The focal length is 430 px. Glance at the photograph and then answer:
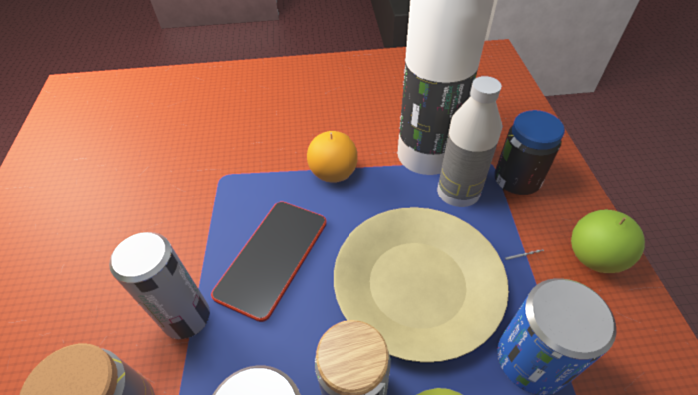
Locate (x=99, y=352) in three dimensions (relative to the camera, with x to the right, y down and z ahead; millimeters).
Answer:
(-213, 133, 370)

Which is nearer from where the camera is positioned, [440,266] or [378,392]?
[378,392]

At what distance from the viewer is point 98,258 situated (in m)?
0.547

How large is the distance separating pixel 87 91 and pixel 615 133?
5.311 ft

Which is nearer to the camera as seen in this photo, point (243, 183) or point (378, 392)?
point (378, 392)

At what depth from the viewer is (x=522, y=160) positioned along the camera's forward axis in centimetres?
54.3

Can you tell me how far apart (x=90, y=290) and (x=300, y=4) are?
2014mm

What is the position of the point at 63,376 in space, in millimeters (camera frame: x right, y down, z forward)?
(-236, 149, 358)

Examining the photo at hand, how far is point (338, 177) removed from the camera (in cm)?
58.5

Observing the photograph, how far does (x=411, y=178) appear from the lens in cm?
61.8

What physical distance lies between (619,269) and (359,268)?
0.961 feet

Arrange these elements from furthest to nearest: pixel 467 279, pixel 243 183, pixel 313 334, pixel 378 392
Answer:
pixel 243 183, pixel 467 279, pixel 313 334, pixel 378 392

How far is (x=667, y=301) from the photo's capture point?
0.487 m

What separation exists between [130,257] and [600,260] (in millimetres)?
483

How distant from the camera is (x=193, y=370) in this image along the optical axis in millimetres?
451

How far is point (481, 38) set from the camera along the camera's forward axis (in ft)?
1.566

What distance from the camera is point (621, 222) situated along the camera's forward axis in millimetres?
472
